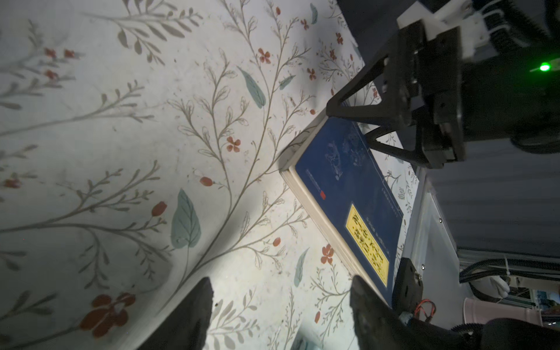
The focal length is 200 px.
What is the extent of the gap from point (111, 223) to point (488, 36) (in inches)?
11.48

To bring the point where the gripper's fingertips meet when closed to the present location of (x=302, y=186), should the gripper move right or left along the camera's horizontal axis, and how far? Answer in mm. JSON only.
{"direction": "right", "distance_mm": 20}

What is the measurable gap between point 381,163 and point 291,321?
0.23 metres

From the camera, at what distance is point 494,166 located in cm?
35.0

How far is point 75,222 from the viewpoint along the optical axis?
92mm

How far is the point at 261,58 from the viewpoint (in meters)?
0.17

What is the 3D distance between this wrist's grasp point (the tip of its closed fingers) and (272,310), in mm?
70

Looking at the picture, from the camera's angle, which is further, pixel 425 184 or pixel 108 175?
pixel 425 184

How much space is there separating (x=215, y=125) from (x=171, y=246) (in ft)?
0.26

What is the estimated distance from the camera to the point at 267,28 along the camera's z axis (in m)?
0.18

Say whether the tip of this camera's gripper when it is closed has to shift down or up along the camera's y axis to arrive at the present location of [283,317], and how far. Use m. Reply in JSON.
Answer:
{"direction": "down", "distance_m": 0.053}

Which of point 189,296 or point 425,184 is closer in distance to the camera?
point 189,296

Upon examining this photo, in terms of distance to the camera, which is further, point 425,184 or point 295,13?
point 425,184

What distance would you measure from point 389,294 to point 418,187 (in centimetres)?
24.0

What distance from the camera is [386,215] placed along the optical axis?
10.27 inches

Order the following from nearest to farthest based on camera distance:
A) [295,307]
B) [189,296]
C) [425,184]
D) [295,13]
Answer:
[189,296] < [295,307] < [295,13] < [425,184]

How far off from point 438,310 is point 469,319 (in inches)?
6.78

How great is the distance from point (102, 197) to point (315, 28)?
254mm

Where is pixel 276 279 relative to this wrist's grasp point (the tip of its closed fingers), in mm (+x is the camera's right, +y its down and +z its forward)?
(-2, 26, 60)

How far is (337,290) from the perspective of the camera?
0.640 feet

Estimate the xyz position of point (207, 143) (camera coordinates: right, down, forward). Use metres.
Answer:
(-0.050, -0.020, 0.135)

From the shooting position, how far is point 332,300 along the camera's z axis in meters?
0.19

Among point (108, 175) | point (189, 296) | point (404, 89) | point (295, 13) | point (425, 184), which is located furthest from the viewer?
point (425, 184)

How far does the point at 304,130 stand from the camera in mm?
197

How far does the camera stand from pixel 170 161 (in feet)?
0.39

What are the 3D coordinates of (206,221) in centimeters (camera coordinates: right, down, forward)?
(-4.8, 2.8, 12.8)

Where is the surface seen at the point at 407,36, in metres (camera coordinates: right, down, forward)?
(0.092, -0.093, 0.141)
